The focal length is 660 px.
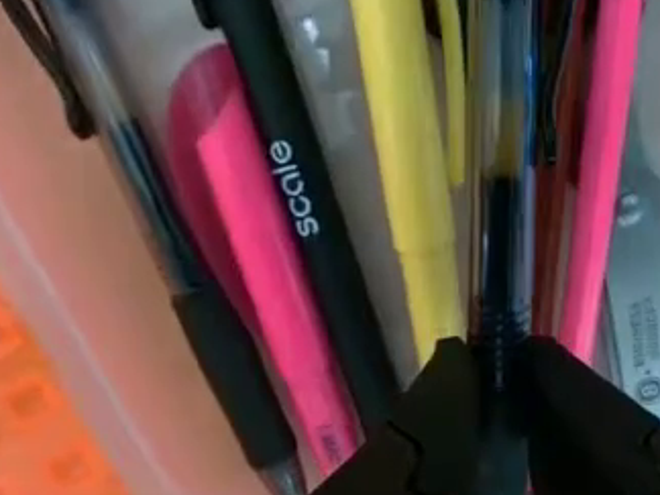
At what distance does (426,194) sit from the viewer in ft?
0.377

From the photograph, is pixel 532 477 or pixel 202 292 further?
pixel 202 292

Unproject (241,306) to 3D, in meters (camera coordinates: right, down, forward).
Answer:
(-0.016, 0.011, 0.129)

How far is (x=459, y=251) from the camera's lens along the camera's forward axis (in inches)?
4.72

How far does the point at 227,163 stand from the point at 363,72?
2.9 cm

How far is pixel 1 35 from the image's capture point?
130 millimetres

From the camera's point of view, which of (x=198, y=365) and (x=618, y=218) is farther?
(x=198, y=365)

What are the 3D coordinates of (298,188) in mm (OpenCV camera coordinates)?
(-5, -11, 123)

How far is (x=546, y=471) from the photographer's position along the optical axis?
82mm

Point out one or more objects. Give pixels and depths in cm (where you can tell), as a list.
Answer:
- yellow pen (408,178): 11.4 cm
- clear-barrelled black pen (496,137)
- pink marker (247,239): 12.2 cm
- barrel (491,361): 9.7 cm
- pink pencil (614,137): 10.4 cm

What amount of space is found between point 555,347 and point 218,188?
6.4 centimetres

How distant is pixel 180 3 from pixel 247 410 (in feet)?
0.251

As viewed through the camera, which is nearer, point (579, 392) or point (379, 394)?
point (579, 392)

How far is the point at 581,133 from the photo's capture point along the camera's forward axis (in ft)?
0.355

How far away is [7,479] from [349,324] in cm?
8.8

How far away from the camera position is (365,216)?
0.128 metres

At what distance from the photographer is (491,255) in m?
0.095

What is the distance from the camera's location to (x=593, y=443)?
6.7 cm
